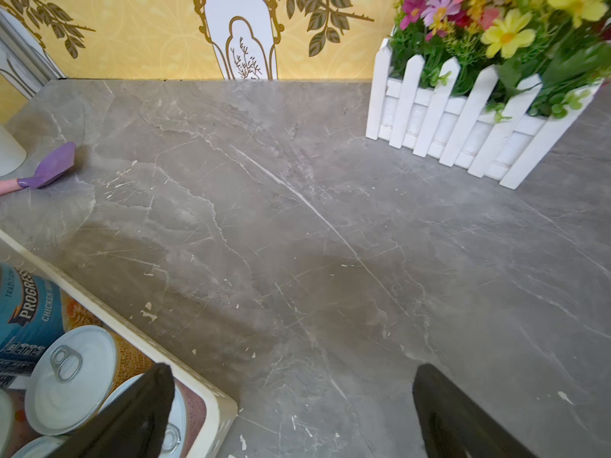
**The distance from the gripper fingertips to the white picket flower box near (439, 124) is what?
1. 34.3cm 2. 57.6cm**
1

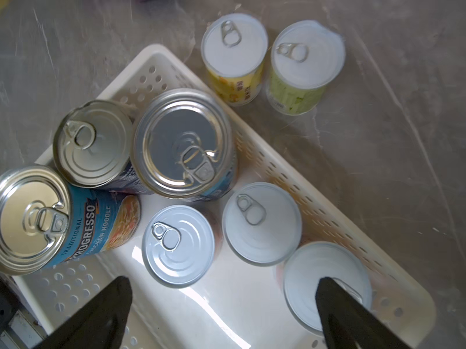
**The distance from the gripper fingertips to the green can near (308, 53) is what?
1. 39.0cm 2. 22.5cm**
2

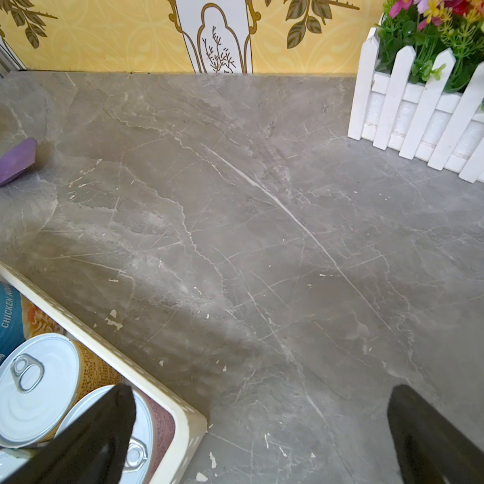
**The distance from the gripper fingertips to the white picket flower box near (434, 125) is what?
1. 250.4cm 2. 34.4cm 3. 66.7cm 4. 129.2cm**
2

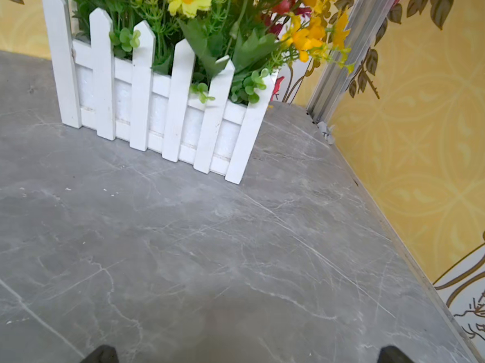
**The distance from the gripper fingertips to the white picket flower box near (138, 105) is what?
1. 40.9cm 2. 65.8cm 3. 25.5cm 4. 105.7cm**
3

